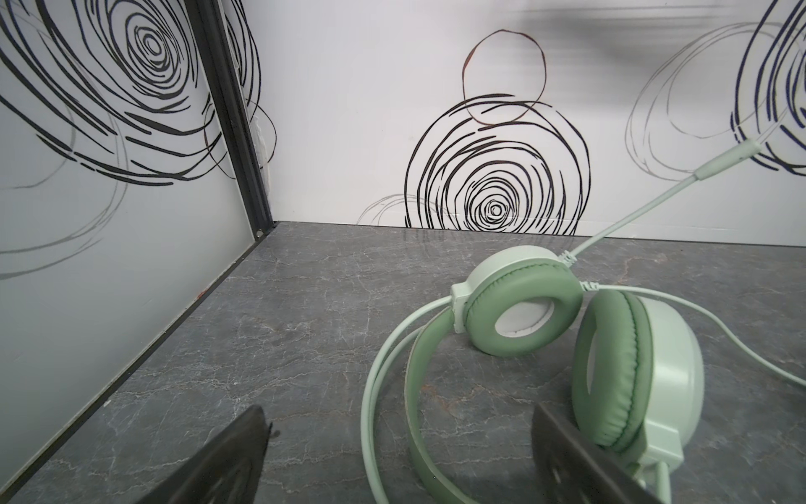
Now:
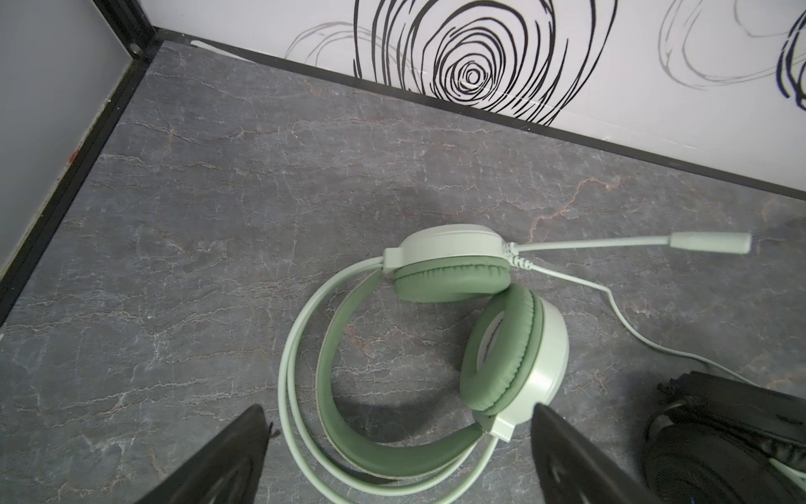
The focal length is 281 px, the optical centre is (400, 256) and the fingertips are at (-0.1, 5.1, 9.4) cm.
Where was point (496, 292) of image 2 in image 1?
[574, 301]
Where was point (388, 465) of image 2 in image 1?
out of view
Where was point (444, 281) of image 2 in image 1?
[514, 283]
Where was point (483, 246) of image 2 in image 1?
[542, 255]
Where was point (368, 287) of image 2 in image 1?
[442, 324]
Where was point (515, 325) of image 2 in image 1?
[613, 325]
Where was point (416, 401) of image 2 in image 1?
[530, 472]
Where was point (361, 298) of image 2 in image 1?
[437, 338]
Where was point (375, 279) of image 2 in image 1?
[447, 319]
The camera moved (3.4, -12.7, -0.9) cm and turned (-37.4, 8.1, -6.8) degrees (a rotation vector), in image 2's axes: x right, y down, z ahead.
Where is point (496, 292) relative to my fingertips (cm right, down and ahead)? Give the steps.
In image 1: (574, 301)
Lens distortion: small
With the camera's turn undone = (574, 301) rotated by (37.4, -8.1, 6.8) degrees = (540, 129)
Shift in y = 129 - 292 = -163 px
Pixels from centre = 129 - 256 = -127 px
Depth = (focal length · move down - pixels from centre · move ahead) / shift = (281 · (-12.7) - (-127) · (-0.9)) / (-163) = (-3568.7 - 114.3) / (-163) = -3683 / (-163) = 22.6 cm
Right of the camera ≈ 7.7 cm
Down from the camera ≈ 2.7 cm
Offset = (right, down, depth) - fingertips = (7.7, 2.7, 22.6) - (-0.1, 5.1, 9.4) = (7.8, -2.4, 13.2) cm
Would closing now pinch that exact spot? no
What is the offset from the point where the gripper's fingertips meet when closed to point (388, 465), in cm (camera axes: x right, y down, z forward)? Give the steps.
In image 1: out of view, so can't triangulate
Estimated depth ≈ 20.0 cm
Right of the camera ≈ -0.8 cm
Down from the camera ≈ 13.9 cm
Offset = (right, down, depth) - fingertips = (-0.8, 13.9, 20.0) - (-0.1, 5.1, 9.4) = (-0.7, 8.8, 10.6) cm
Would closing now pinch that exact spot? no
